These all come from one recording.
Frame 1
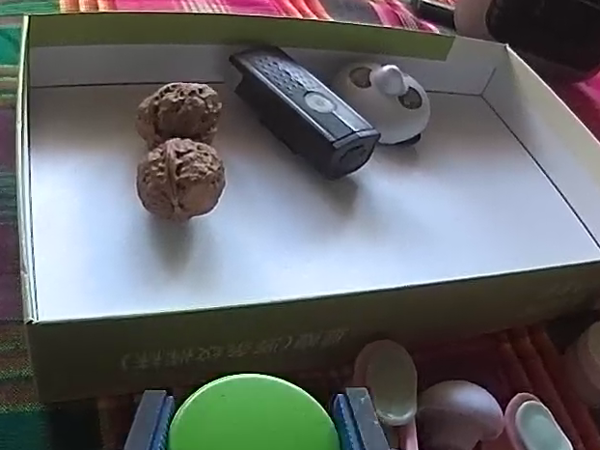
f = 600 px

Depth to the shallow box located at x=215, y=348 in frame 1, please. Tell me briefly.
Roughly 14.5 cm.
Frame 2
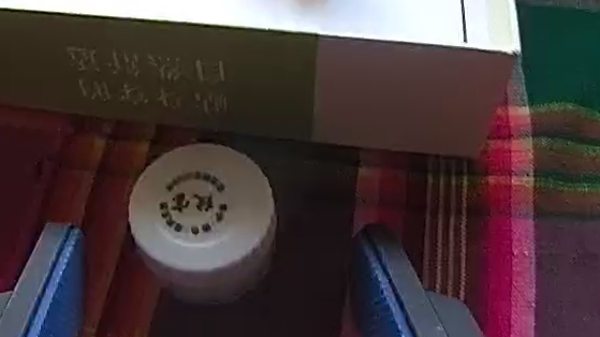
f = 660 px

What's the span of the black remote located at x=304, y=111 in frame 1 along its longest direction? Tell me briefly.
It comes to about 6.9 cm.
